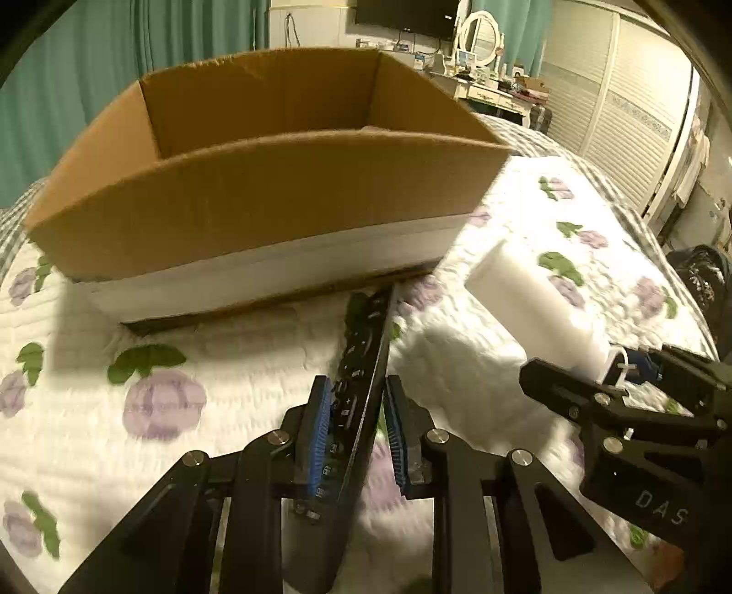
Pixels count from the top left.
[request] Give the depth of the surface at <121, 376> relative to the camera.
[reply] The camera is 115 mm from the surface at <121, 376>.
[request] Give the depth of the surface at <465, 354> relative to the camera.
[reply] The camera is 151 mm from the surface at <465, 354>.
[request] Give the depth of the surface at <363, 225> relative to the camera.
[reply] The camera is 118 mm from the surface at <363, 225>.
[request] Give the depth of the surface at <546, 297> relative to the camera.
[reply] The camera is 101 mm from the surface at <546, 297>.
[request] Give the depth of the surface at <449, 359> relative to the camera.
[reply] The camera is 151 mm from the surface at <449, 359>.
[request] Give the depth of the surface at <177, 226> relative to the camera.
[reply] The camera is 85 mm from the surface at <177, 226>.
